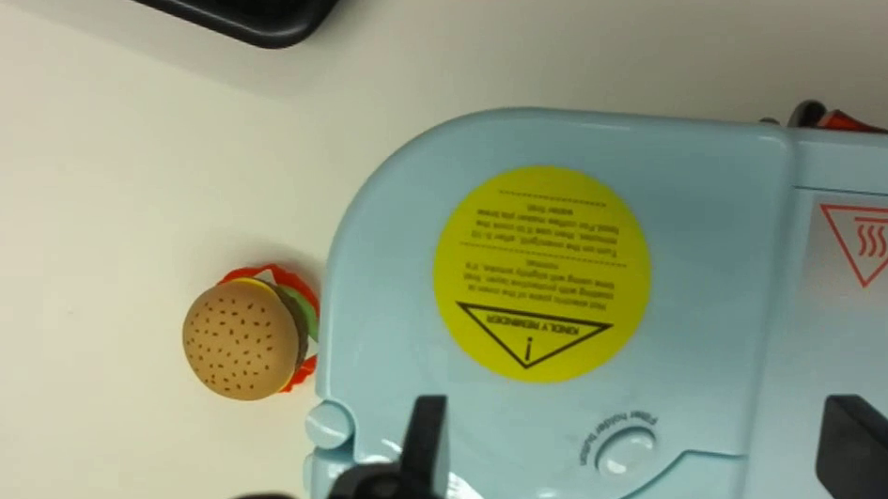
What gripper opening do I need for the yellow round sticker at 542,252 (inches)?

2.6 inches.

What's the camera depth reading for the yellow round sticker at 542,252 (inches)?

8.1 inches.

